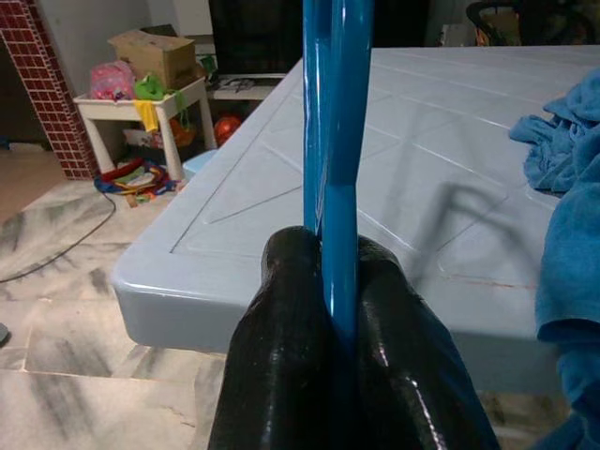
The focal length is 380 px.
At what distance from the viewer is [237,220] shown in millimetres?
241

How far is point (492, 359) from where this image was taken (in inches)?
6.60

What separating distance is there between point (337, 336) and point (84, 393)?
1.13 metres

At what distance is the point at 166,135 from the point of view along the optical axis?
1.76 meters

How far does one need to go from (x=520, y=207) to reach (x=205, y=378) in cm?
91.8

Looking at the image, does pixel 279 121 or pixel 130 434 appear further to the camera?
pixel 130 434

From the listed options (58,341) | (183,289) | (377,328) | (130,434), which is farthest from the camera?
(58,341)

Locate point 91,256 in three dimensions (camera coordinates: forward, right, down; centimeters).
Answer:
(141.1, -78.9, 12.5)

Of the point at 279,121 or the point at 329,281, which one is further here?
the point at 279,121

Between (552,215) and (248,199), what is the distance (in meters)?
0.20

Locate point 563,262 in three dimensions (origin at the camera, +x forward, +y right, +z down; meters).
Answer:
(0.190, 0.129, 0.020)

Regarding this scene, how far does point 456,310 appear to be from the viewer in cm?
17.5

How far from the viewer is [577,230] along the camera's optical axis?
0.20 m

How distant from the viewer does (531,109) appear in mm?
432

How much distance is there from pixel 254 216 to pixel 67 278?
1.33 metres

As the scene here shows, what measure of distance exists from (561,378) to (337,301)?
0.486ft

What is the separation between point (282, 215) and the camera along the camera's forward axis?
246mm

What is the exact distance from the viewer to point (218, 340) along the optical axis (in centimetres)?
19.6

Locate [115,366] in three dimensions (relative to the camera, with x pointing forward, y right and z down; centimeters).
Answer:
(101.7, -50.5, 38.4)

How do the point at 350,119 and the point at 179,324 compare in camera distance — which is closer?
the point at 350,119

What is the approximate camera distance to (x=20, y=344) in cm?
108.6

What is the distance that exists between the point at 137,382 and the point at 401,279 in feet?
3.55

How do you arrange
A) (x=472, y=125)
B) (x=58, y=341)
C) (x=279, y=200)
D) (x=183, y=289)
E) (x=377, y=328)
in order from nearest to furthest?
(x=377, y=328) → (x=183, y=289) → (x=279, y=200) → (x=472, y=125) → (x=58, y=341)
